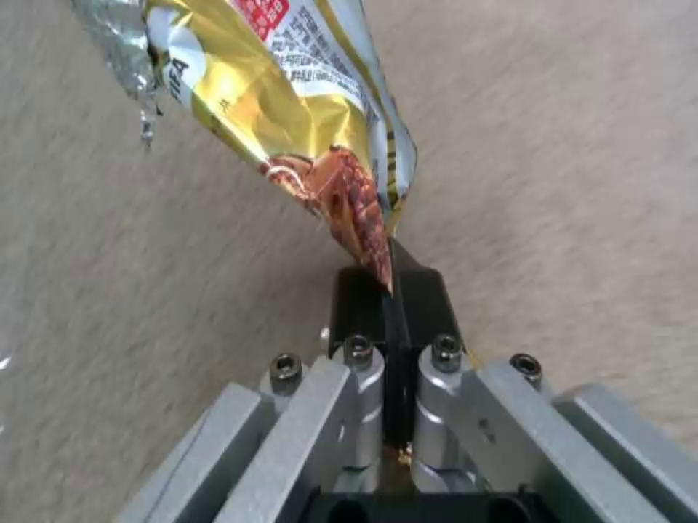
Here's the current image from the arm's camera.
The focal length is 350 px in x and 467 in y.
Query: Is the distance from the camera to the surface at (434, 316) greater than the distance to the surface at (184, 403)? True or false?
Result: False.
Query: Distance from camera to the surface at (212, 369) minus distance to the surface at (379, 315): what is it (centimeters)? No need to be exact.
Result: Approx. 3 centimeters.
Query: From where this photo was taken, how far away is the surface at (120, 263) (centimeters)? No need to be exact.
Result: Approx. 15 centimeters.
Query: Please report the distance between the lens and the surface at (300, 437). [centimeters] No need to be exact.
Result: Approx. 7 centimeters.
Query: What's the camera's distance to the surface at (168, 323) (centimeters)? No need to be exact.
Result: Approx. 15 centimeters.
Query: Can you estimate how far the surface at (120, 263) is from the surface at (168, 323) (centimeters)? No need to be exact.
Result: Approx. 3 centimeters.
